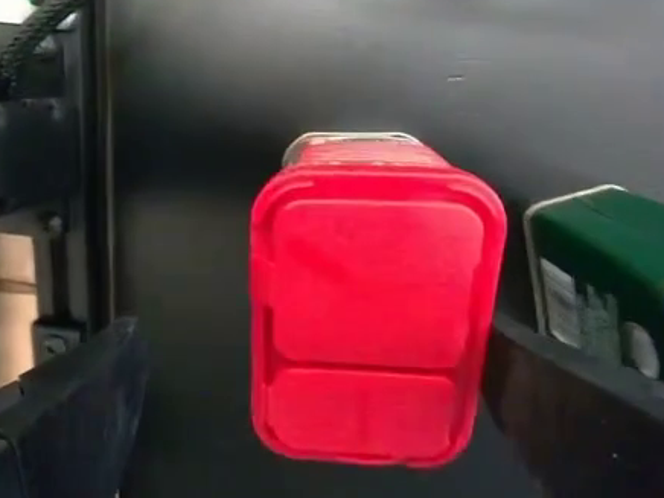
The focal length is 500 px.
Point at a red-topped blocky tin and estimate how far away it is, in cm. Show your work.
Position in the image: (373, 320)
Edge pixels: (251, 294), (494, 303)
Apparent size = √((494 − 251)² + (303 − 294)²) = 243 px
Physical size ≈ 4.4 cm
Distance from the camera = focal length × physical size / apparent size = 500 × 4.4 / 243 = 9.1 cm
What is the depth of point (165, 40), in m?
0.16
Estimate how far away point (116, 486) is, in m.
0.09
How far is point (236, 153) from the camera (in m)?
0.17
